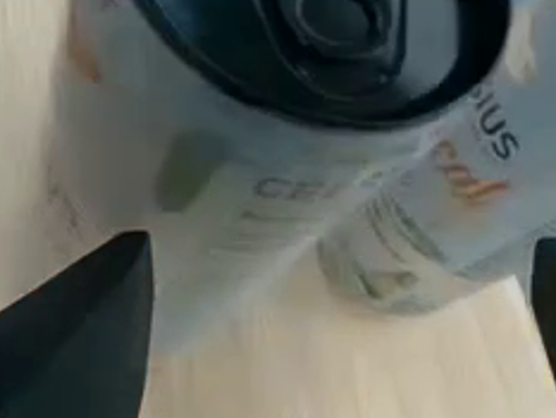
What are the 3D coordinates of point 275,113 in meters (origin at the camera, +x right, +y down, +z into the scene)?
(0.000, -0.011, 0.087)

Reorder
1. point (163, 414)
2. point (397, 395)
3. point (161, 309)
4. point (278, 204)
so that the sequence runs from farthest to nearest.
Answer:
point (397, 395), point (163, 414), point (161, 309), point (278, 204)

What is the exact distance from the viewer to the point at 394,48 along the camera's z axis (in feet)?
0.31

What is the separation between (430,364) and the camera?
0.26 m

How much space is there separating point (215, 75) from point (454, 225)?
0.12 metres

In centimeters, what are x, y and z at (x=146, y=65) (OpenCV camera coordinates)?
(-1.6, -1.7, 9.2)

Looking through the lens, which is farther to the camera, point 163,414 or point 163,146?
point 163,414

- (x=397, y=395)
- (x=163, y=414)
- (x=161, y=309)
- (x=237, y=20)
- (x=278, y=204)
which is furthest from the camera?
(x=397, y=395)

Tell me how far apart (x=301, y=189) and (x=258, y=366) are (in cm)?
14.0

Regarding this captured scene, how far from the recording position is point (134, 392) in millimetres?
95

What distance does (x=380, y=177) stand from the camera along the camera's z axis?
0.11 m

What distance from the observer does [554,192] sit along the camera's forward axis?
0.542 ft

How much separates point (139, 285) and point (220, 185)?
18mm

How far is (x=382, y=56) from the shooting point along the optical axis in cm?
9.2

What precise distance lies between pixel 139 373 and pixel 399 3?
56 millimetres

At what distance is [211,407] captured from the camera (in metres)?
0.23

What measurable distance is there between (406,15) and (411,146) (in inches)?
0.66

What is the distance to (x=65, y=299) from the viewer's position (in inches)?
3.28

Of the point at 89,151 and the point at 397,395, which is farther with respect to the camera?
the point at 397,395

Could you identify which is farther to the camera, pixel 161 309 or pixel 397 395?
pixel 397 395

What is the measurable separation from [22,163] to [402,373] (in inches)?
5.29

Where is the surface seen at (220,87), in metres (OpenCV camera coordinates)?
(-0.006, -0.014, 0.087)

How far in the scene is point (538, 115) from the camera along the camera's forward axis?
6.15 inches
